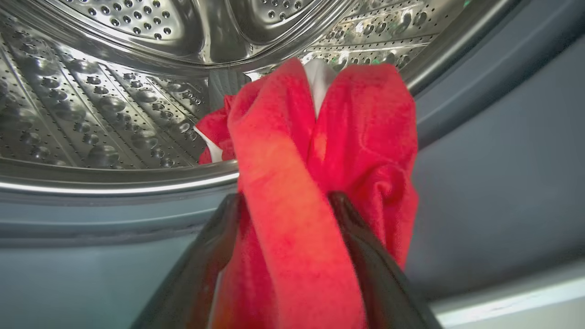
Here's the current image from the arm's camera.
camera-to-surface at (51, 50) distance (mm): 269
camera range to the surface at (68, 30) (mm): 280
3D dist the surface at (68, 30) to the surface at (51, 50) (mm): 37
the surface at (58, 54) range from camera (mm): 270
